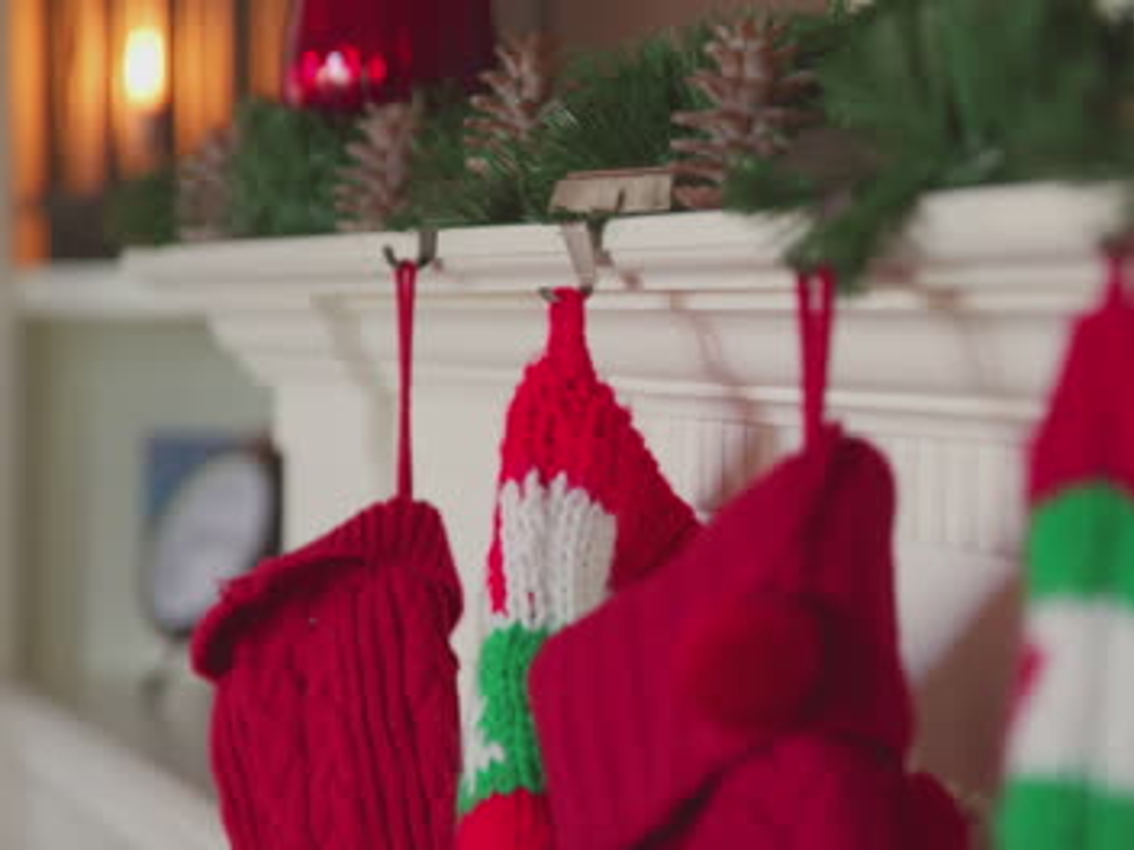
> I want to know how far the pine cone at (739, 107) is from the camera.
A) 99.1cm
B) 22.3cm
C) 47.0cm
A
> Quick one: depth of the hanging loop on stocking at (404, 371)?
A) 117.3cm
B) 55.0cm
C) 80.3cm
A
> What's the as-the-crow-flies distance from the hanging loop on stocking at (404, 371) to the pine cone at (739, 107)?
A) 25.2cm
B) 12.2cm
A
